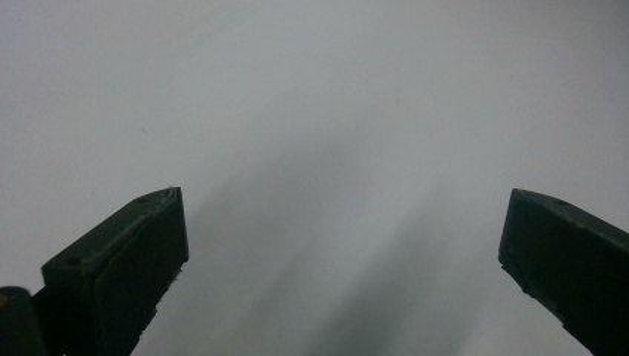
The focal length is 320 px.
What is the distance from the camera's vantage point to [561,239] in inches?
2.86

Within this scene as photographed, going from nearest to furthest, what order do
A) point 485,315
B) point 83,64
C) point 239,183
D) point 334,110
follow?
1. point 485,315
2. point 239,183
3. point 334,110
4. point 83,64

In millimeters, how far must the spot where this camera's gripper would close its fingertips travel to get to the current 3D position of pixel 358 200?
42

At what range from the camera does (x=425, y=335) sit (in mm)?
125

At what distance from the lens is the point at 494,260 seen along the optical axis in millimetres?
139

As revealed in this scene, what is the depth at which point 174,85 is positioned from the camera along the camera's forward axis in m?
0.189

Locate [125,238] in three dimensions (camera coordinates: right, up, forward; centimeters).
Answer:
(-3.8, -1.2, 6.4)

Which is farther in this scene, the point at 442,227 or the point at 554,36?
the point at 554,36

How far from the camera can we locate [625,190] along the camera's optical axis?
15.3cm

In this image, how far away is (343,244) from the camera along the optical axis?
14.3cm

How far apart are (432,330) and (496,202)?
67mm

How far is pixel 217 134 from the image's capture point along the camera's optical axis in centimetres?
17.2

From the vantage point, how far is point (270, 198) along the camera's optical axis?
154mm

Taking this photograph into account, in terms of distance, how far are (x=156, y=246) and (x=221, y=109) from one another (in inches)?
4.72

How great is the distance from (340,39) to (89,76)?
15.6 centimetres

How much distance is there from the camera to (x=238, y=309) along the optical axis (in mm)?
130

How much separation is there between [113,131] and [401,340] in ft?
0.576

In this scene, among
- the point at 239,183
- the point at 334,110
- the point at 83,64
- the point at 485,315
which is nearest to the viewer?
the point at 485,315

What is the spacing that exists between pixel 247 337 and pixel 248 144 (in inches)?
3.59

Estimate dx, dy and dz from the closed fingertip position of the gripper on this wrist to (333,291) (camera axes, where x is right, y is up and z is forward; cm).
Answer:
(-0.2, -4.1, 2.1)

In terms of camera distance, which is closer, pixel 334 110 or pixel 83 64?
pixel 334 110

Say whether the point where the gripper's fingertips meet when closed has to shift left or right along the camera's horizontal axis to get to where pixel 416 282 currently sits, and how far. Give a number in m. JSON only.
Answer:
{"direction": "right", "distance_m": 0.033}

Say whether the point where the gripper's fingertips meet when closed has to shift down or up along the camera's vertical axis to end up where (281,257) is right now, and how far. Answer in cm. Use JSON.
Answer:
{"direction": "down", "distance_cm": 2.8}

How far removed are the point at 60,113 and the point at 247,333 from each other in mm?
162

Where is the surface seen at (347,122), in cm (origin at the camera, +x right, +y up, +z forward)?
(1.9, 3.0, 17.4)

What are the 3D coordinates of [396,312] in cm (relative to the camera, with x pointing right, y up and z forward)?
(3.4, -5.5, 12.9)

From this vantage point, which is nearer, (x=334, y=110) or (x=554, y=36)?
(x=334, y=110)
